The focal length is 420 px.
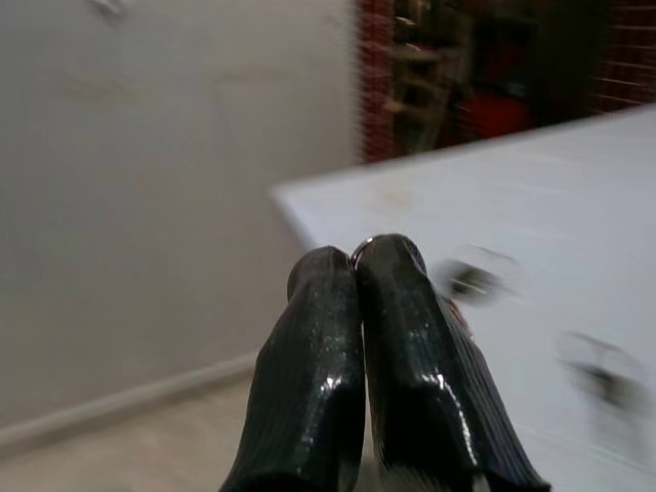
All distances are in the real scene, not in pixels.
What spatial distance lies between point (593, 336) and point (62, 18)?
97.7 centimetres

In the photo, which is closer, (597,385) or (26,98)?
(597,385)

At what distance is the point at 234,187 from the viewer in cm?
94.1

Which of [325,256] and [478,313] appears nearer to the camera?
[325,256]

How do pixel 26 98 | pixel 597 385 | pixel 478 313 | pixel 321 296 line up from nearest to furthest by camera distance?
pixel 321 296, pixel 597 385, pixel 478 313, pixel 26 98

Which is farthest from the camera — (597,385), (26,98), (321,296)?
(26,98)

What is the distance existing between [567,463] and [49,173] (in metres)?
0.96

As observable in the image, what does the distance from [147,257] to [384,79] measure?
0.67 meters

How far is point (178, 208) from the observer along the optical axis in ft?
3.04

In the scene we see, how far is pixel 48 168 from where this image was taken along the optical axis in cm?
84.4

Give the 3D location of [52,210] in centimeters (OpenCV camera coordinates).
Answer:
(-55.4, -6.1, 86.3)

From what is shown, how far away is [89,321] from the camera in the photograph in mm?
958

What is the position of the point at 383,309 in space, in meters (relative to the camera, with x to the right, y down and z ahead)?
(0.010, 0.012, 0.071)

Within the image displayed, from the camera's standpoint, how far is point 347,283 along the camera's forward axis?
77mm

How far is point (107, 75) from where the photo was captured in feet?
2.70

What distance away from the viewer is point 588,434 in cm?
21.6

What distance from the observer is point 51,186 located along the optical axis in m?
0.85

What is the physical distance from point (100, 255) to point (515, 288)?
86.5 cm

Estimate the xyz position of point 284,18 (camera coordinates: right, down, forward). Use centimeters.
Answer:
(-7.7, -44.7, 84.4)

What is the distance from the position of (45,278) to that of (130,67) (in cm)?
47.9

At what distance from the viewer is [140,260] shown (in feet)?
3.09

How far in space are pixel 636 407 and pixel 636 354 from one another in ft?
0.14

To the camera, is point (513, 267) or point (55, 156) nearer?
point (513, 267)
